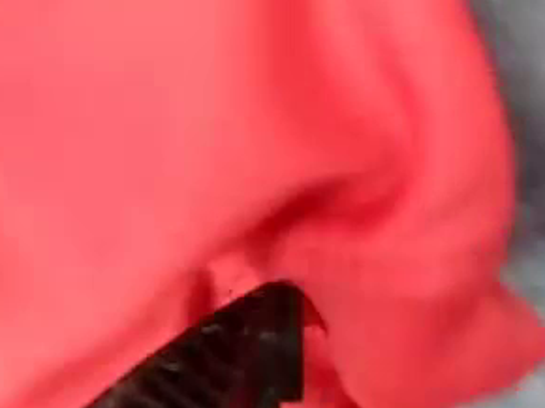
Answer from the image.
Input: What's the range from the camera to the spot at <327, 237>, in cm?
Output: 14 centimetres
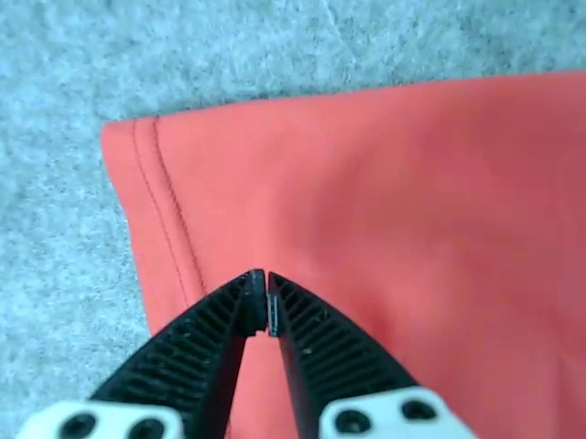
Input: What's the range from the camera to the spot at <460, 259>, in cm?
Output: 16 centimetres
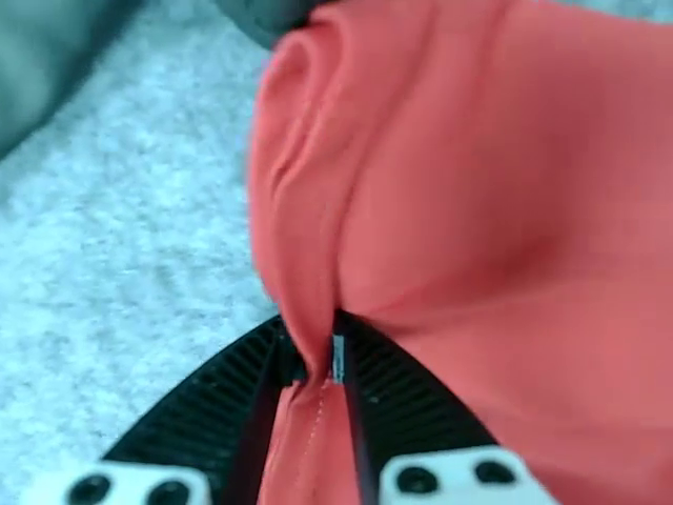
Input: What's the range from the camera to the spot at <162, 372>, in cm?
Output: 13 centimetres
